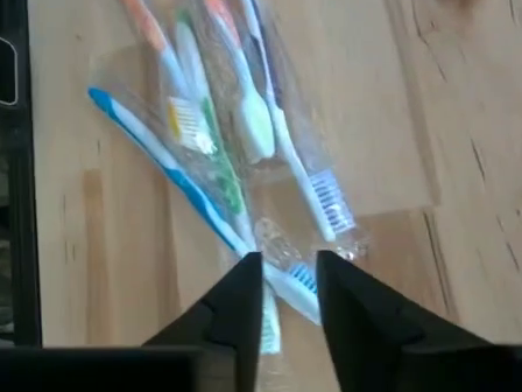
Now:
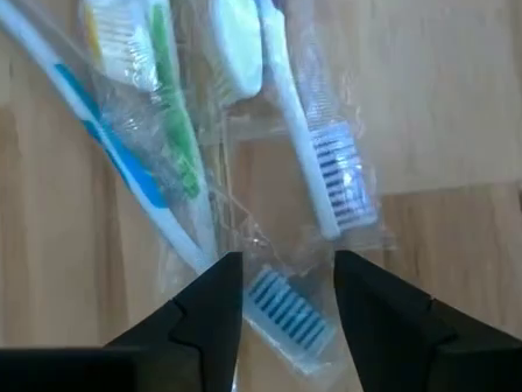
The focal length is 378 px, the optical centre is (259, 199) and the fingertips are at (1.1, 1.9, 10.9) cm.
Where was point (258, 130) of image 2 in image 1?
[275, 176]
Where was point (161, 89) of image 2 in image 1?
[216, 152]
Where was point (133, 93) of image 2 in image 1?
[198, 155]
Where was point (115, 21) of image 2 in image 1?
[187, 113]
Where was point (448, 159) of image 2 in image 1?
[381, 194]
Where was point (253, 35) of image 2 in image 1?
[267, 121]
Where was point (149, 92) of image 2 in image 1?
[209, 154]
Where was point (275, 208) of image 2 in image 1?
[290, 222]
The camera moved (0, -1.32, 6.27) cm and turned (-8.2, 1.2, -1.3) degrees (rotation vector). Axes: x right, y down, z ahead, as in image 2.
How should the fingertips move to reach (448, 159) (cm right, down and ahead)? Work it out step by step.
In image 1: (381, 194)
Lens distortion: small
Without the rotation = (381, 194) rotated by (8.2, -1.2, 1.3) degrees = (374, 142)
Shift in x = 374 − 448 = -74 px
Pixels from centre = 374 − 259 = 115 px
Depth = (focal length × move right − pixels from centre × move ahead) / shift = (378 × 0 − 115 × 6.27) / (-74) = (0 − 721.05) / (-74) = -721.05 / (-74) = 9.7 cm
Right of the camera = (x − centre x) × depth / focal length = (448 − 259) × 9.7 / 378 = 4.8 cm
Down from the camera = (y − centre y) × depth / focal length = (159 − 199) × 9.7 / 378 = -1.0 cm
Offset = (right, down, depth) − fingertips = (4.8, -1.0, 9.7) − (1.1, 1.9, 10.9) = (3.7, -2.9, -1.2) cm
Would closing now pinch that exact spot? no
